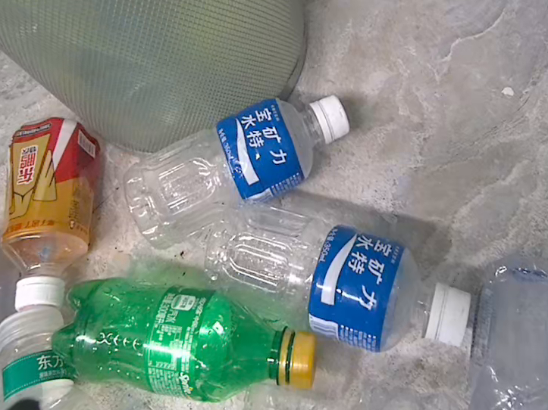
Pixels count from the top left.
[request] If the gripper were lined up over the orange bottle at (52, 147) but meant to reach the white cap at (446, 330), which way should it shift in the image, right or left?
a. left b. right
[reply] b
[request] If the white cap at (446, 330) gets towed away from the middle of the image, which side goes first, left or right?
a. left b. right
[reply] b
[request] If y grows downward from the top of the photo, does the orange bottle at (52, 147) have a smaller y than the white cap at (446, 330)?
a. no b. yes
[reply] b
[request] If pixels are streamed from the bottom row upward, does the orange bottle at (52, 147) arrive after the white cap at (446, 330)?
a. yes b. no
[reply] a
